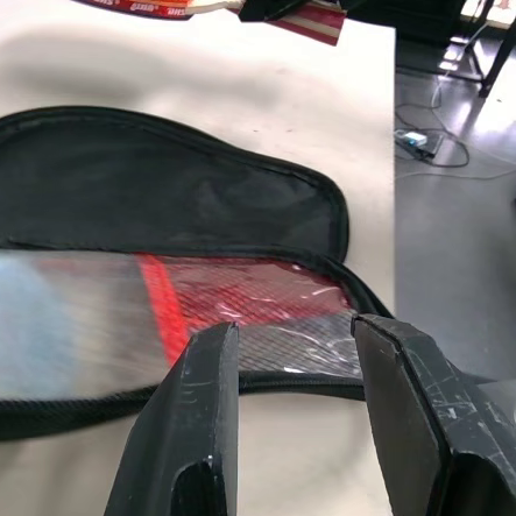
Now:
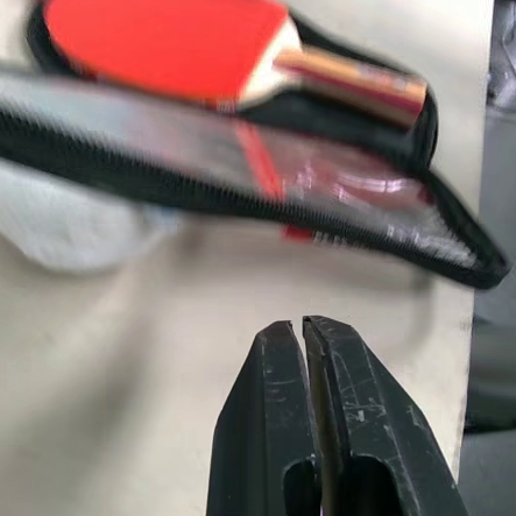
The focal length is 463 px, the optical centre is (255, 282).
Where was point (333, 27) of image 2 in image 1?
[249, 140]
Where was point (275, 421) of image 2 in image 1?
on the gripper
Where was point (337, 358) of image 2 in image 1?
on the gripper
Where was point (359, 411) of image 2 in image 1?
on the gripper
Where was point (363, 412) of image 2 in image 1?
on the gripper
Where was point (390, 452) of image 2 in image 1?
on the gripper
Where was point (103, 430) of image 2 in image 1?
out of view
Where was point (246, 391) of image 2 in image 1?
on the gripper
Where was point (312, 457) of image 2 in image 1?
on the gripper
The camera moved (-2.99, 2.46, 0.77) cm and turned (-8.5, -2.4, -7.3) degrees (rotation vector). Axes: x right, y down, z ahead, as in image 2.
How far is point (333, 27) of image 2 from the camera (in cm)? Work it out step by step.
In image 1: (249, 140)
Lens distortion: small
Without the rotation = (249, 140) rotated by (8.5, 2.4, 7.3) degrees = (292, 62)
Disparity in x = 292 - 333 = -41 px
Pixels from centre = 292 - 255 = 37 px
Depth = (focal length * move right - pixels from centre * move ahead) / disparity = (463 * (-2.99) - 37 * 0.77) / (-41) = (-1384.37 - 28.49) / (-41) = -1412.86 / (-41) = 34.5 cm
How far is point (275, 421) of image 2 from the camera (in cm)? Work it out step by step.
In image 1: it moves with the camera, so can't triangulate
Estimated depth ~ 6.3 cm
